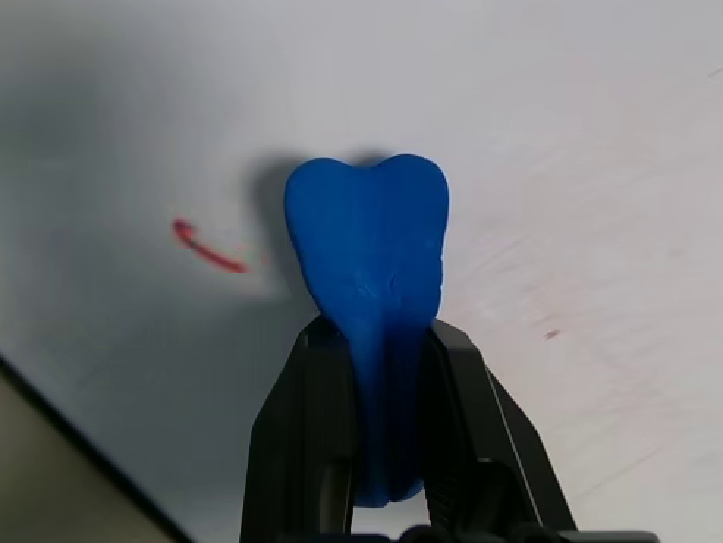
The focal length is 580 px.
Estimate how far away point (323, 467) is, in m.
0.078
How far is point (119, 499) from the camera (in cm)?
15.0
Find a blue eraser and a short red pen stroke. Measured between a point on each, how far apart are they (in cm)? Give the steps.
Blue eraser: at (367, 229), depth ≈ 11.5 cm
Short red pen stroke: at (184, 229), depth ≈ 13.9 cm
Difference in the image plane ≈ 4.4 cm
Depth difference = 13.9 - 11.5 = 2.4 cm
Total distance = sqrt(difference in the image plane^2 + depth difference^2) = sqrt(4.4^2 + 2.4^2) = 5.0 cm
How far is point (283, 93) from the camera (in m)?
0.131
